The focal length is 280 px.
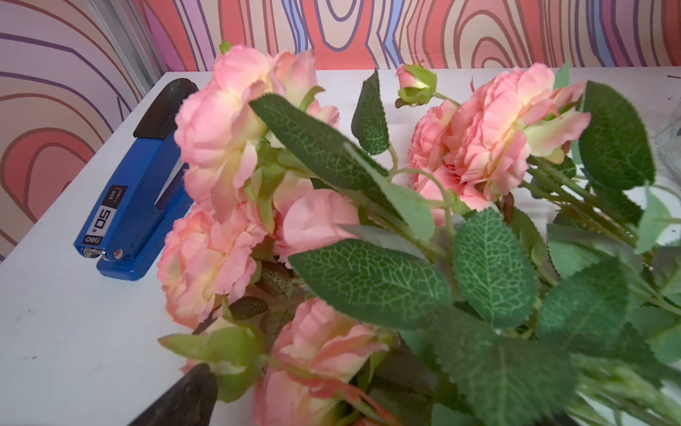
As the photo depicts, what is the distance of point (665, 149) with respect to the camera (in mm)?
231

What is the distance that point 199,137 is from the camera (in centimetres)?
10.1

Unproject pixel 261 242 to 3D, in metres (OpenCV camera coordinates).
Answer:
(-0.039, 0.014, 0.141)

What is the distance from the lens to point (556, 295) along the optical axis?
0.284ft

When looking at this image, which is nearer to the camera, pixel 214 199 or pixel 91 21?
pixel 214 199

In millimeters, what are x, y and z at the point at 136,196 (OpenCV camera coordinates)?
(-138, -10, 196)

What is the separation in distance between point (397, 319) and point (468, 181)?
0.372 feet

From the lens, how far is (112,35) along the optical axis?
0.37 metres

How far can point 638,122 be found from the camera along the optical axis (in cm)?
11.6

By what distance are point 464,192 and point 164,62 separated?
45.5cm

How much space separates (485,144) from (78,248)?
0.25m

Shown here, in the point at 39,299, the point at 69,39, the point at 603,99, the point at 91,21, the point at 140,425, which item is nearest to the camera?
the point at 140,425

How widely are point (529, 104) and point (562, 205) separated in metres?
0.07

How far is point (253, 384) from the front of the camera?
4.17 inches

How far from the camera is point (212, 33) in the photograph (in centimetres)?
39.2

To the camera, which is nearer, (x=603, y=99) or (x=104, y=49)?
(x=603, y=99)

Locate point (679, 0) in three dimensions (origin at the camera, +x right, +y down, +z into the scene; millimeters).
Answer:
(418, -244, 338)

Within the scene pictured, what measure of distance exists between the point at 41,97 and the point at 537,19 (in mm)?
563

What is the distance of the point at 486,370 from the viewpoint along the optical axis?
56 mm

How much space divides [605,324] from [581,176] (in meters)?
0.11

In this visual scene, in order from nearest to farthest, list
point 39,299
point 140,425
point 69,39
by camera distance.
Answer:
point 140,425 → point 39,299 → point 69,39

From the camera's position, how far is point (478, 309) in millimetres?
84

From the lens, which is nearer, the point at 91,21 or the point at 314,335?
the point at 314,335
